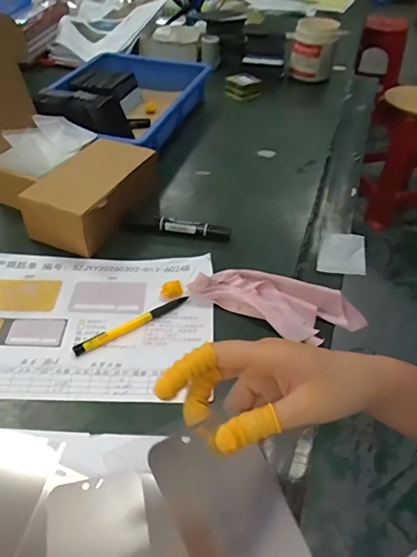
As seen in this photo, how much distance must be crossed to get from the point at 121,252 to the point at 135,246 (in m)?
0.020

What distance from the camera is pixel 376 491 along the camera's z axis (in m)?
1.182

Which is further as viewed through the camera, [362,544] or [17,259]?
[362,544]

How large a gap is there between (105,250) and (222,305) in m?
0.172

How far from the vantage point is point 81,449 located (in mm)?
389

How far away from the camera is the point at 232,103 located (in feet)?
3.035

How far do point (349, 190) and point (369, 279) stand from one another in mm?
841

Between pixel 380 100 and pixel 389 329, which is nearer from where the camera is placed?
pixel 389 329

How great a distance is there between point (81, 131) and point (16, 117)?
9.0 cm

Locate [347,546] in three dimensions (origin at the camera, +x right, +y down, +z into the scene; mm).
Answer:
(316, 611, 1014)

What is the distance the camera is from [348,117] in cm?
92.8

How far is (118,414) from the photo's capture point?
1.376 feet

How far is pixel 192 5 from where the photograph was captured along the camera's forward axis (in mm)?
1123

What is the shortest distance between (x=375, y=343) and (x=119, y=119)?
3.391ft

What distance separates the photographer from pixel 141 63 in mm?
979

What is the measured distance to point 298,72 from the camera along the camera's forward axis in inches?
40.75

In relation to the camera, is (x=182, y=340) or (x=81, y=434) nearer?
(x=81, y=434)

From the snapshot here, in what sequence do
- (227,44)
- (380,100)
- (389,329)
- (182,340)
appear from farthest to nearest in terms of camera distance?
(380,100), (389,329), (227,44), (182,340)

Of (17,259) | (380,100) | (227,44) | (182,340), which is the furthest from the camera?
(380,100)

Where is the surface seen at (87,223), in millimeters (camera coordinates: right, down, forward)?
(-148, -65, 569)

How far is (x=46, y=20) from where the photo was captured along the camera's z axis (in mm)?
1110

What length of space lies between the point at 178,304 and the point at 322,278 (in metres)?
0.194

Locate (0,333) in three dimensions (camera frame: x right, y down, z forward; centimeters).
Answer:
(-22.4, 5.9, 49.0)
